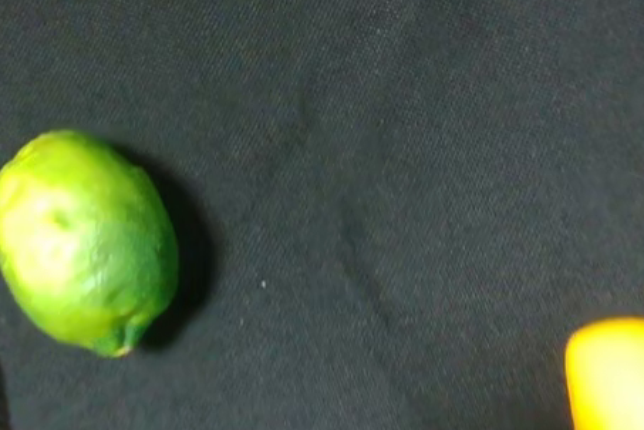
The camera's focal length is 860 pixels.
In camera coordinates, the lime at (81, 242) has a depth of 0.297 metres.
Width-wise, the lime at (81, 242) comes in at 0.077 metres.
